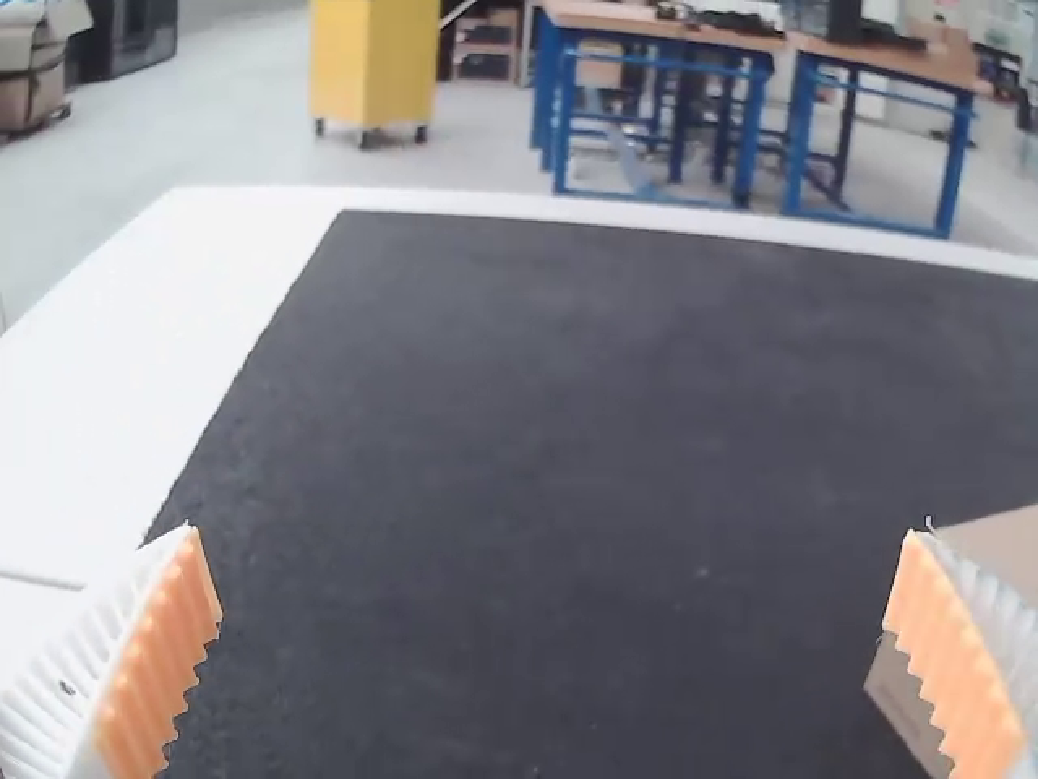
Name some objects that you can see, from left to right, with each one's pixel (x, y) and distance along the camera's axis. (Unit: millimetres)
black cabinet: [127, 36]; 5912 mm
yellow cabinet: [373, 62]; 4245 mm
black mat: [477, 499]; 484 mm
cardboard box: [480, 64]; 6335 mm
cardboard box: [480, 31]; 6192 mm
blue workbench: [814, 182]; 4060 mm
cardboard box: [941, 38]; 3294 mm
cardboard box: [1003, 544]; 319 mm

